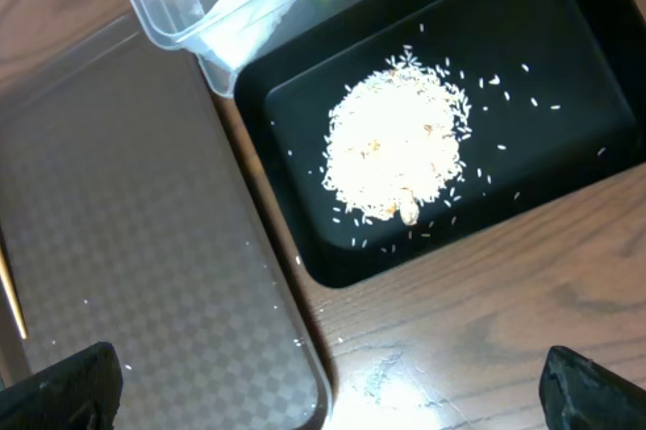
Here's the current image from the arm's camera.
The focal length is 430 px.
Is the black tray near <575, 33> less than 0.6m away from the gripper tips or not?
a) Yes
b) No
a
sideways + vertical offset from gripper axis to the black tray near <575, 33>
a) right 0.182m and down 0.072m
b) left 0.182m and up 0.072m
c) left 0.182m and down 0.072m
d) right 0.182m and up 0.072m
d
